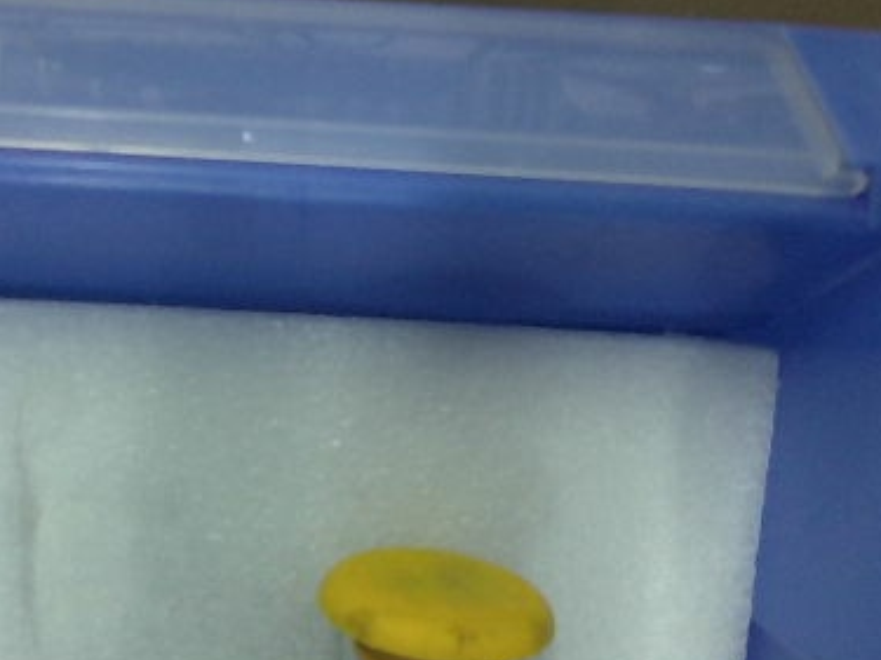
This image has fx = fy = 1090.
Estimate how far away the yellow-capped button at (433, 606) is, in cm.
17.1
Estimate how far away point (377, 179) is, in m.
0.153
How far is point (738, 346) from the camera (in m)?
0.196
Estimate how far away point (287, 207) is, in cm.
15.7
